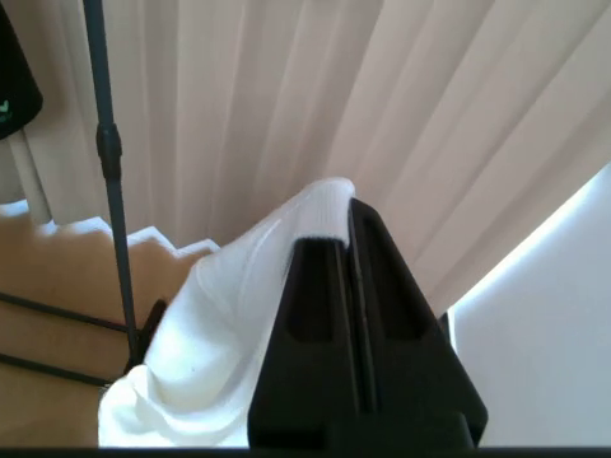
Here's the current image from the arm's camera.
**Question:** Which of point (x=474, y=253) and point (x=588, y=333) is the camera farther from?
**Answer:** point (x=474, y=253)

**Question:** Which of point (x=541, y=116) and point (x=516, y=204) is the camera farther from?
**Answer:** point (x=516, y=204)

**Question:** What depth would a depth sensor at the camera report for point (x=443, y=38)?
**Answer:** 780 mm

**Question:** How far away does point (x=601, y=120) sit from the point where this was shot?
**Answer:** 823 mm

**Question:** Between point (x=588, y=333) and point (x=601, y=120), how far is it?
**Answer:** 433 mm

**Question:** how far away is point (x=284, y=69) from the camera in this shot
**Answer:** 880 mm

